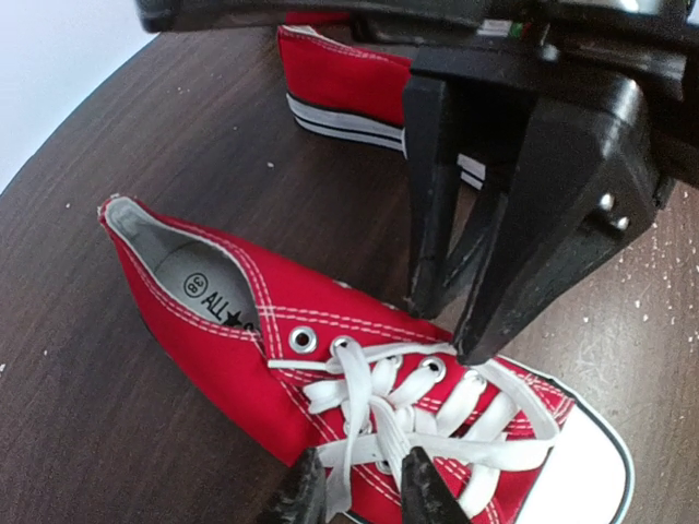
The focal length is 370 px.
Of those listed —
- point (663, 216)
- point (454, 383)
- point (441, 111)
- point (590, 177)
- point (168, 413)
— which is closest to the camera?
point (590, 177)

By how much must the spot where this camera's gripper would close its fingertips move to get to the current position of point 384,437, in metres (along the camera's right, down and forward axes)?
(0.007, -0.001, 0.015)

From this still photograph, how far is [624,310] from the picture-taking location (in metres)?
0.173

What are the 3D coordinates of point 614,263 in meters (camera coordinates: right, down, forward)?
(0.155, -0.006, 0.186)

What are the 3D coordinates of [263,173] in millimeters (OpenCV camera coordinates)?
(-62, -65, 227)

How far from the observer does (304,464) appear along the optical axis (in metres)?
0.080

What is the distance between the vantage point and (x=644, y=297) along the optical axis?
176 mm

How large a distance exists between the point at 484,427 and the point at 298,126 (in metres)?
0.222

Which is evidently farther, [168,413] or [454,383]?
[168,413]

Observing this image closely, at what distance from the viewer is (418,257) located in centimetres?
11.2

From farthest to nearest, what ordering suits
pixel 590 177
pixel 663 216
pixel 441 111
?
1. pixel 663 216
2. pixel 441 111
3. pixel 590 177

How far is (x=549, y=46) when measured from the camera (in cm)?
6.5

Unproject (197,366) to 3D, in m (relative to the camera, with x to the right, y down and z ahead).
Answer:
(-0.062, 0.035, 0.128)

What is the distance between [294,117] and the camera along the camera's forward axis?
0.250 m

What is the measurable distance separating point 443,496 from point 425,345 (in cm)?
6.4

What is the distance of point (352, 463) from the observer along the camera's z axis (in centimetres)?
11.0

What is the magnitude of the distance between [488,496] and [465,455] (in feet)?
0.070

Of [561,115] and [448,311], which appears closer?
[561,115]

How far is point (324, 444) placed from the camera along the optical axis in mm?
113

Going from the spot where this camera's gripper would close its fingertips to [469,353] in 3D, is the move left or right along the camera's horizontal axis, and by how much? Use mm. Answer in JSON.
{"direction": "right", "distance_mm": 32}

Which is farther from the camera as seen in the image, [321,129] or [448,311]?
[321,129]

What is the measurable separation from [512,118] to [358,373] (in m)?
0.092

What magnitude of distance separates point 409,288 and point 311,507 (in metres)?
0.073

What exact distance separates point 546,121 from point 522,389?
0.086 meters

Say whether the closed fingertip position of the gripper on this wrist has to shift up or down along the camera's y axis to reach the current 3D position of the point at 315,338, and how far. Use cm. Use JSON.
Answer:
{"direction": "up", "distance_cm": 3.0}

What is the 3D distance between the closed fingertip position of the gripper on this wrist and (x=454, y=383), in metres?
0.045

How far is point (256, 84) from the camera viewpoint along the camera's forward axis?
0.895 feet
